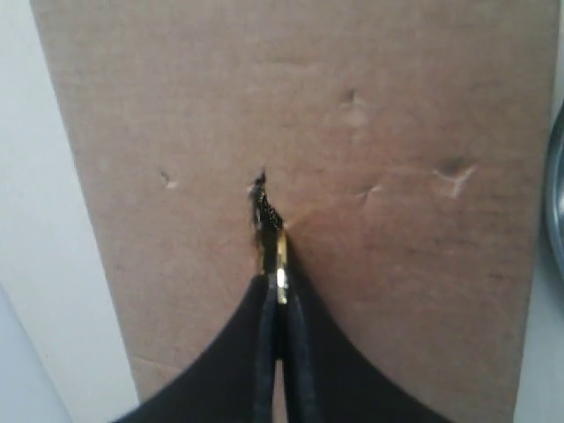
Operator: Need depth of the point at [456, 107] from the camera. Round it.
Robot: about 9 centimetres
Operator: Please report the distance between the lens and the point at [251, 220]. Round it.
Robot: about 13 centimetres
Operator: Less than 5 centimetres between the lens and the point at [425, 363]? (yes/no)
Robot: no
Operator: Tell me how far into the scene the point at [73, 276] sits, measured from the camera. Round it.
Robot: about 35 centimetres
Operator: How much distance separates the camera from the point at [443, 229]? Round it.
Robot: about 10 centimetres
Operator: which of the point at [397, 226] and the point at [143, 292] does the camera see from farther away
Robot: the point at [143, 292]
